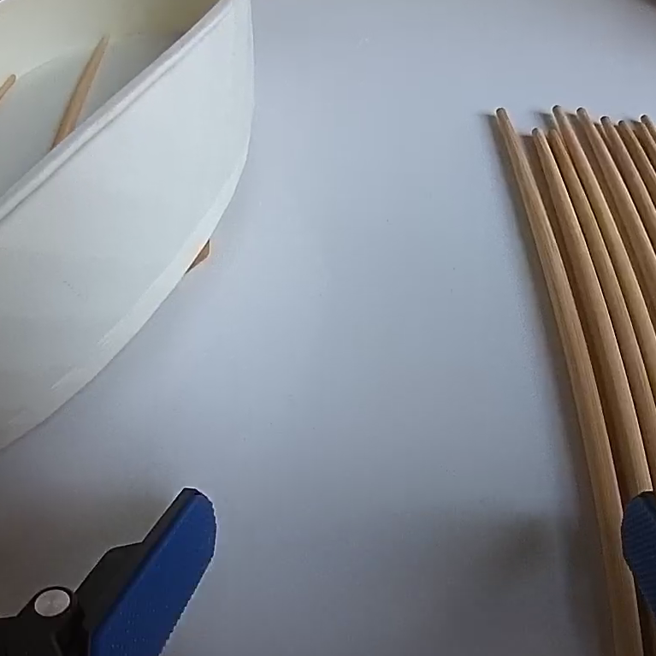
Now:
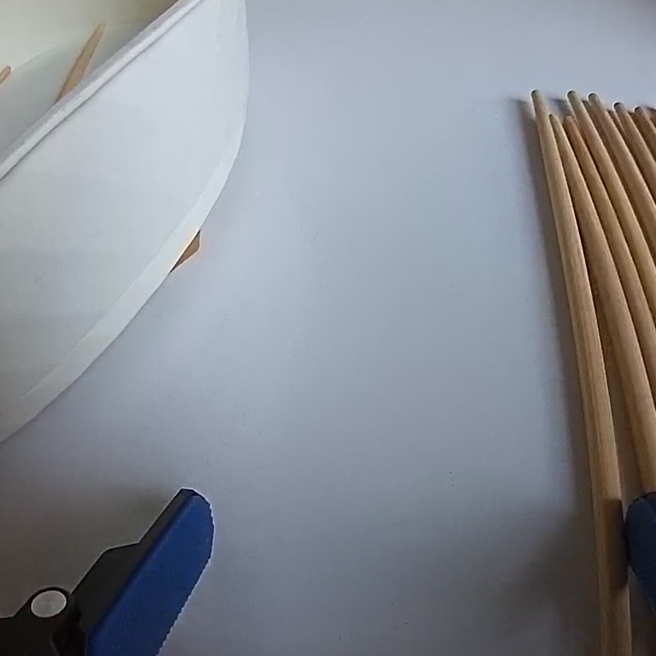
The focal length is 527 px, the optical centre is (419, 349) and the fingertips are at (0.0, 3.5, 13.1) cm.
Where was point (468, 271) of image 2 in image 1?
[459, 280]
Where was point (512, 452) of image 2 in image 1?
[507, 453]
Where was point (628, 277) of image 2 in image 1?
[609, 286]
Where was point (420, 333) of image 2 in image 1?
[417, 339]
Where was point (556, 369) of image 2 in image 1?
[547, 373]
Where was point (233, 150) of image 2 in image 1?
[240, 163]
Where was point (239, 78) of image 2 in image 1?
[247, 94]
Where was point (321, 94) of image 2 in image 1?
[321, 108]
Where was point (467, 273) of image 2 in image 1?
[459, 282]
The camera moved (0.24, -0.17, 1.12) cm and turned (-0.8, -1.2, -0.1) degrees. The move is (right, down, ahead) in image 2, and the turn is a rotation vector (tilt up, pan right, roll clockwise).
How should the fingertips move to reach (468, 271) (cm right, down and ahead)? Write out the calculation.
Match in image 1: (459, 280)
Lens distortion: small
Without the rotation = (459, 280) rotated by (0.8, 1.2, 0.1) degrees = (470, 272)
Parallax in x = 470 - 468 = 2 px, too small to triangulate
Estimated depth ~ 15.4 cm
Right of the camera = (x - centre x) * depth / focal length = (468 - 419) * 15.4 / 527 = 1.4 cm
Down from the camera = (y - centre y) * depth / focal length = (271 - 349) * 15.4 / 527 = -2.3 cm
From the fingertips = (right, down, depth) - fingertips = (1.4, -2.3, 15.4) - (0.0, 3.5, 13.1) = (1.4, -5.8, 2.3) cm
Would the fingertips close on that exact spot? no
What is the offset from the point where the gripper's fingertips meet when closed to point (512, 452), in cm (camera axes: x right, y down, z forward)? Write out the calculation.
Match in image 1: (507, 453)
Lens distortion: small
Without the rotation = (507, 453) rotated by (0.8, 1.2, 0.1) degrees = (518, 446)
Parallax in x = 518 - 512 = 6 px, too small to triangulate
Estimated depth ~ 12.6 cm
Right of the camera = (x - centre x) * depth / focal length = (512 - 419) * 12.6 / 527 = 2.2 cm
Down from the camera = (y - centre y) * depth / focal length = (452 - 349) * 12.6 / 527 = 2.5 cm
From the fingertips = (right, down, depth) - fingertips = (2.2, 2.5, 12.6) - (0.0, 3.5, 13.1) = (2.2, -1.0, -0.5) cm
Would the fingertips close on that exact spot? maybe
